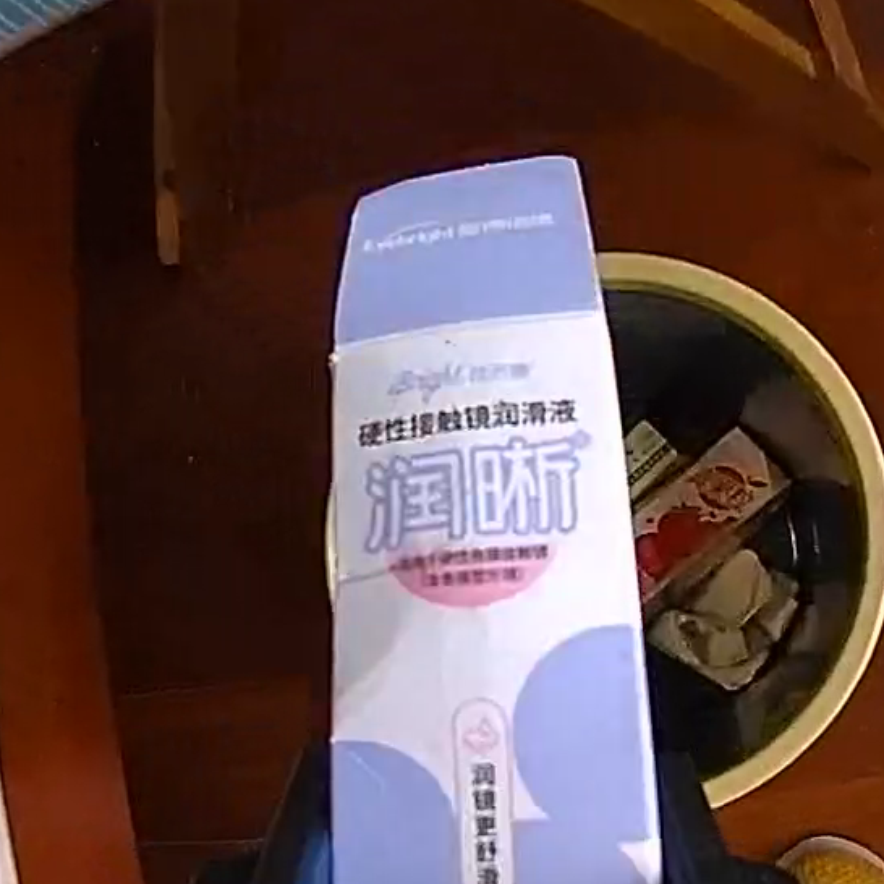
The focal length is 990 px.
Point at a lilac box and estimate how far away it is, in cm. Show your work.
Position in the image: (494, 813)
Edge pixels: (335, 614), (636, 610)
Size in pixels = √((636 − 335)² + (614 − 610)²) = 301 px
Actual size ≈ 3.3 cm
Depth = focal length × actual size ÷ size in pixels = 990 × 3.3 ÷ 301 = 10.9 cm
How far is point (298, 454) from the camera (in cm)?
69.0
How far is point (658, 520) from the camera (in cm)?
58.1
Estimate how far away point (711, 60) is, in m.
0.456
